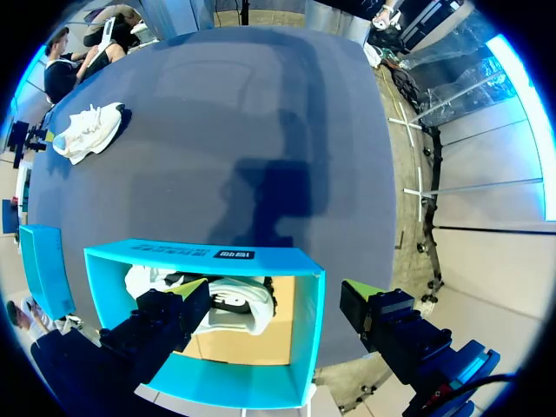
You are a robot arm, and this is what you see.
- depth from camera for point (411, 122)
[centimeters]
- 120.7 centimeters
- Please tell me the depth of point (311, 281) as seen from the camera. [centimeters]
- 22.8 centimeters
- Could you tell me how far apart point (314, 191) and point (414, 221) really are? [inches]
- 53.9 inches
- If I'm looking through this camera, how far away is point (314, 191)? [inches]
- 13.5 inches
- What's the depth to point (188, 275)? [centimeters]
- 25.6 centimeters
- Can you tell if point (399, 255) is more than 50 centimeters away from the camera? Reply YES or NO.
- YES
